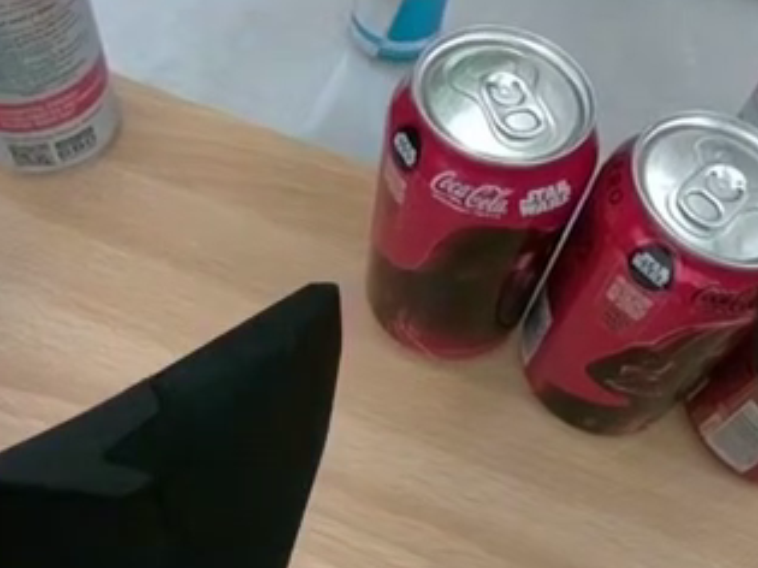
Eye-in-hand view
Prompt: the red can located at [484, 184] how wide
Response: 5.7 centimeters

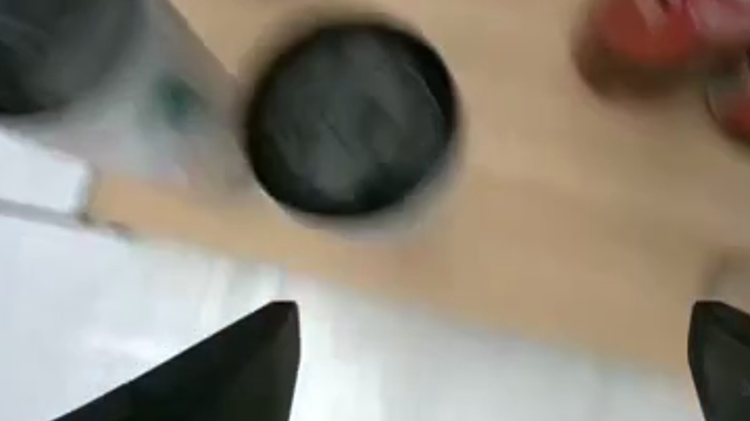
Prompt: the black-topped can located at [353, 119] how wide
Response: 5.3 centimeters

